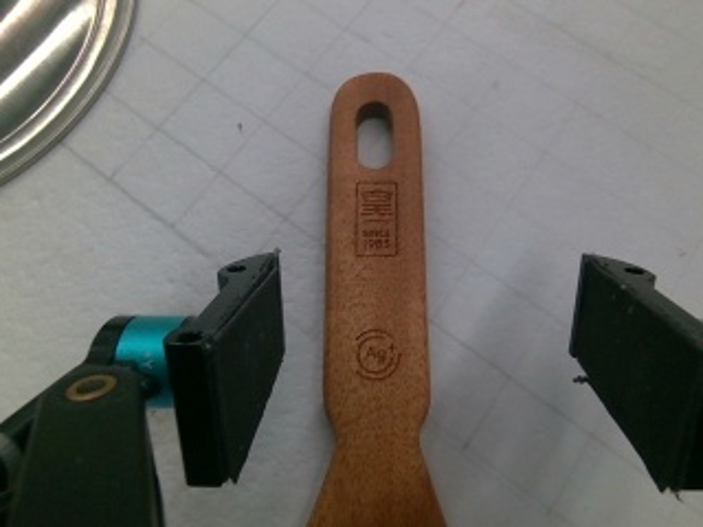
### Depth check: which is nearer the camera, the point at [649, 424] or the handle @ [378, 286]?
The point at [649, 424].

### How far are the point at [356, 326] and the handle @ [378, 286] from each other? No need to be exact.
1 cm.

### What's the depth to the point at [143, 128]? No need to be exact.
14 cm.

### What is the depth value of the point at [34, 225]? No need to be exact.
14 cm.

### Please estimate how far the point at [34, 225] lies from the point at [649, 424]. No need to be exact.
15 cm.

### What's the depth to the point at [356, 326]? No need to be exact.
12 cm.

